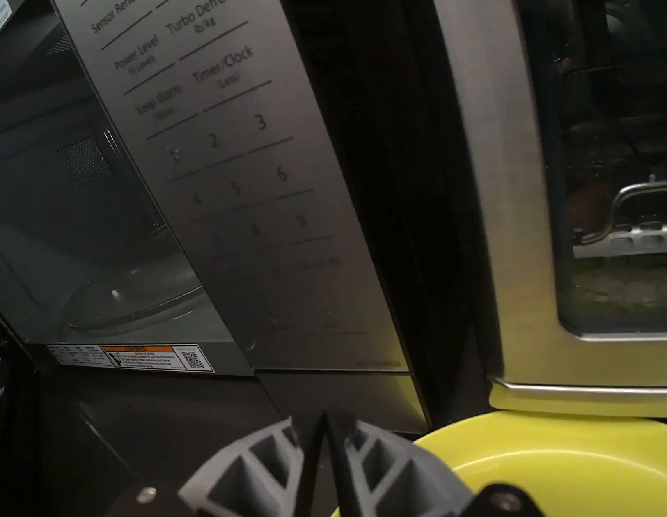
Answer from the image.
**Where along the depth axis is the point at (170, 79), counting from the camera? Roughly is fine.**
13 cm

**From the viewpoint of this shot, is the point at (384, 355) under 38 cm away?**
yes

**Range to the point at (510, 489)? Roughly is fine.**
7 cm

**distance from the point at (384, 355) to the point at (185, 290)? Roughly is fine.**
24 cm

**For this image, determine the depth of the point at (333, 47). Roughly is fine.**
12 cm

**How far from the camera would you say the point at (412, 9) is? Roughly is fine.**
11 cm

